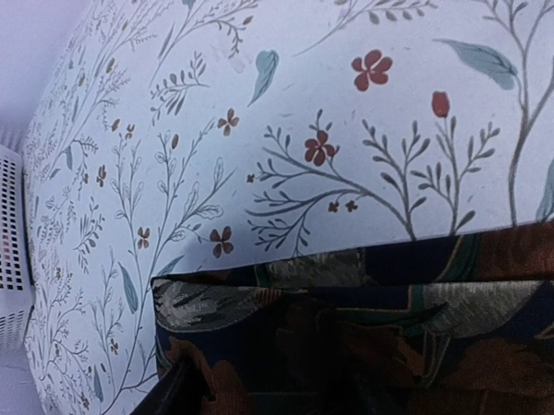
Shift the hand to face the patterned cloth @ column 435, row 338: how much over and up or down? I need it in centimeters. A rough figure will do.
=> 5 cm to the right; 2 cm up
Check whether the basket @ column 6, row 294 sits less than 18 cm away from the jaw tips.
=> no
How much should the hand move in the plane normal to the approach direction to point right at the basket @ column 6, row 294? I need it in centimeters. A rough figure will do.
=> 31 cm to the left; 11 cm down
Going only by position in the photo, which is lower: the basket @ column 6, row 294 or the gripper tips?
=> the gripper tips
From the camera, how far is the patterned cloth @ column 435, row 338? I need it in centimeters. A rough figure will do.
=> 8 cm
